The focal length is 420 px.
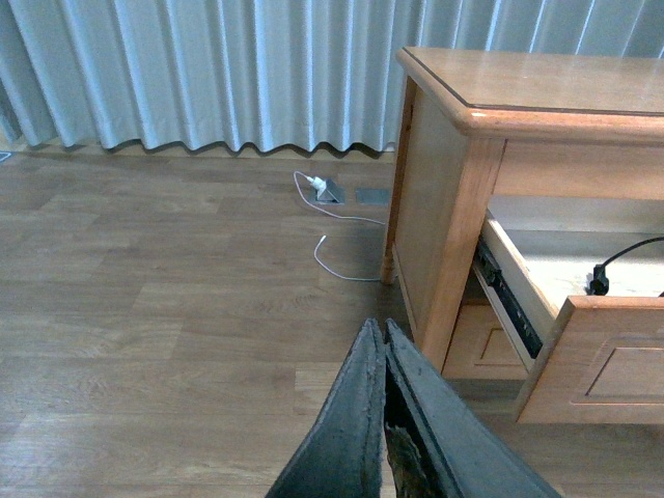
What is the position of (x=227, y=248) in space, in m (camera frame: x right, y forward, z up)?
(-0.274, 1.097, 0.018)

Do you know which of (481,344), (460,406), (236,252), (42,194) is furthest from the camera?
(42,194)

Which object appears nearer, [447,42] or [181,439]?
[181,439]

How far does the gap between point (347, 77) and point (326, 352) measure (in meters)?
1.041

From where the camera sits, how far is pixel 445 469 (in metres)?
0.060

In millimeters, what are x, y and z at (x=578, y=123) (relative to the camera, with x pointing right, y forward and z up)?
(228, 378, 121)

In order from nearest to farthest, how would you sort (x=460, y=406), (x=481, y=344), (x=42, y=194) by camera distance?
1. (x=460, y=406)
2. (x=481, y=344)
3. (x=42, y=194)

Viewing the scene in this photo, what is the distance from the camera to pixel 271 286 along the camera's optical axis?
973 millimetres

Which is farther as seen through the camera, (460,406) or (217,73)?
(217,73)

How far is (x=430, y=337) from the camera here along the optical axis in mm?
555

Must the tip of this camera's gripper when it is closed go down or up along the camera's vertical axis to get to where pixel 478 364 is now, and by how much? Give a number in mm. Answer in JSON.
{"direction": "down", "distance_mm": 134}

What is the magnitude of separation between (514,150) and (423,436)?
1.305 ft

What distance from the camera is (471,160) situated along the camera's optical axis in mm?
407

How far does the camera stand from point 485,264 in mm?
461

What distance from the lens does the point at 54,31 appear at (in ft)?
4.485

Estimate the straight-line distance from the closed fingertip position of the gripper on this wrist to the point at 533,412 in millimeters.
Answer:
330

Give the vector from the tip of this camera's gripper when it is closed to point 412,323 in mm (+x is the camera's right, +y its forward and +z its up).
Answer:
(124, 579, -90)

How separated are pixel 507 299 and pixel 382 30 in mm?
1276

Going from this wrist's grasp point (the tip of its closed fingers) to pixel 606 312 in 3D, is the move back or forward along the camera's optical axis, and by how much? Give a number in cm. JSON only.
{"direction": "forward", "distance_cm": 19.1}

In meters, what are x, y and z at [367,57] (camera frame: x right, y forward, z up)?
(0.129, 1.455, 0.698)

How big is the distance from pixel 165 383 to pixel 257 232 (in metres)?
0.528

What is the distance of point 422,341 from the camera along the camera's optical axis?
0.567 m

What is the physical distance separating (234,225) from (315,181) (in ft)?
1.077

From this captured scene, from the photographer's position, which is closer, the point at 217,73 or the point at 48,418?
the point at 48,418

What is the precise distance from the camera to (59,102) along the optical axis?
58.40 inches

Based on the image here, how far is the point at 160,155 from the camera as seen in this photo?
5.386ft

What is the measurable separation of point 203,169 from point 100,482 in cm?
115.1
